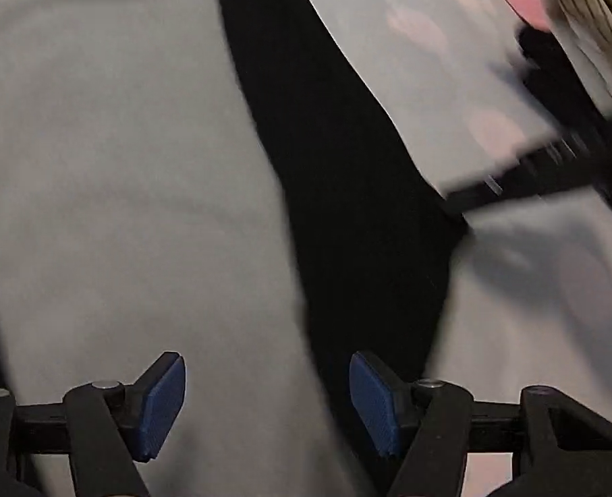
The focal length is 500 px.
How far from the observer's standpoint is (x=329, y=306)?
0.269 meters

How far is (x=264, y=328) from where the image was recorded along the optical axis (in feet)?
0.822

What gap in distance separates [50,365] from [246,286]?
0.351 ft

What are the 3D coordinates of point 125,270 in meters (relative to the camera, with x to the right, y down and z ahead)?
(-0.089, 0.011, 0.239)

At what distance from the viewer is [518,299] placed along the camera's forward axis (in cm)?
32.8

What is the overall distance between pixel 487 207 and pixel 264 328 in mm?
150

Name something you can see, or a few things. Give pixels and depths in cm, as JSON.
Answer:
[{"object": "grey shirt", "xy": [120, 143], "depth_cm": 27.6}]

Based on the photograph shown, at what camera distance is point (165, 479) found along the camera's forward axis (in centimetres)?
19.7

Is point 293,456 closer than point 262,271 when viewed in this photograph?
Yes

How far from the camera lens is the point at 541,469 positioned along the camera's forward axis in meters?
0.067

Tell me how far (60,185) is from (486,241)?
0.280 metres

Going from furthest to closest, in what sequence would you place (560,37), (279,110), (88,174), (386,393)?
(560,37), (279,110), (88,174), (386,393)

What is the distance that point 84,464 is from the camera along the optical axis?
0.069 meters

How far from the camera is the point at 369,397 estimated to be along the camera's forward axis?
11.9 centimetres

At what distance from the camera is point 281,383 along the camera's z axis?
23.9 centimetres

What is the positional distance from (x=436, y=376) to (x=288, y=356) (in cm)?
8.8

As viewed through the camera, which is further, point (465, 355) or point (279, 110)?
point (279, 110)

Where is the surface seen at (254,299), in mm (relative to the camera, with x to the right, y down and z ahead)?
(-27, 26, 257)
